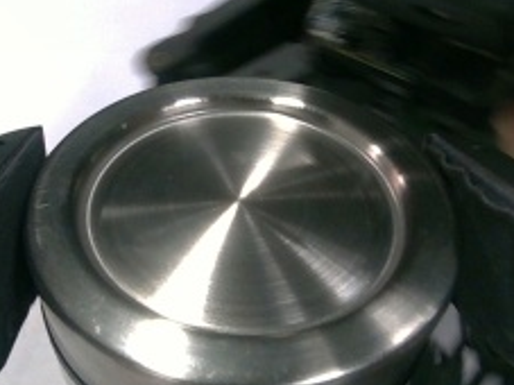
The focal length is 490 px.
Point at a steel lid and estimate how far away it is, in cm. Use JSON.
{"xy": [238, 220], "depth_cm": 8.6}
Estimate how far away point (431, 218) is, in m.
0.084
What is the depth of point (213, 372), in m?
0.067
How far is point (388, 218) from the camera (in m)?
0.085
